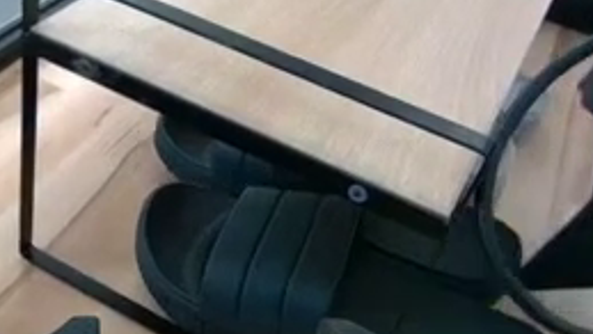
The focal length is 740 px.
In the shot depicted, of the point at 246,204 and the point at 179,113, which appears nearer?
the point at 179,113

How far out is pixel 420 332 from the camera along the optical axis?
0.42 m

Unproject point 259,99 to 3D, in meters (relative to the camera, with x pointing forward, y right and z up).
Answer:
(0.315, -0.017, 0.028)

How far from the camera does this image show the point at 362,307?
420 mm

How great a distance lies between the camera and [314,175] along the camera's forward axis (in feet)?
0.98

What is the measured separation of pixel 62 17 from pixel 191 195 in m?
0.15

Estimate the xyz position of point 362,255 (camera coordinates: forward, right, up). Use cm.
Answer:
(44.9, 3.6, -5.2)

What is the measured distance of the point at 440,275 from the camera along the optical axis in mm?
458

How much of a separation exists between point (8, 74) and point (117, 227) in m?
0.17

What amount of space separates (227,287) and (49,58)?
14.7cm

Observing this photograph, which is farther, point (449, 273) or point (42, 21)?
point (449, 273)

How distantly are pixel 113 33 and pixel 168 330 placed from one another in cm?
16.2

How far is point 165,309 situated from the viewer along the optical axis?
39.4cm

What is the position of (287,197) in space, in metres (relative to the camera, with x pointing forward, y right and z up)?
(0.432, -0.007, -0.018)

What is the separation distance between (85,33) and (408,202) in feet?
0.52

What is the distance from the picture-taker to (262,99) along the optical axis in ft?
1.03

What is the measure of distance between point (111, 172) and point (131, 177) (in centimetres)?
1.4

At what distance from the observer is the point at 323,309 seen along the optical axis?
37.6 cm

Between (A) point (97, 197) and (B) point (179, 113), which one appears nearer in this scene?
(B) point (179, 113)

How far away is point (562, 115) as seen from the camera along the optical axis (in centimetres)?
63.6

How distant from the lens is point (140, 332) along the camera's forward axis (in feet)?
1.27
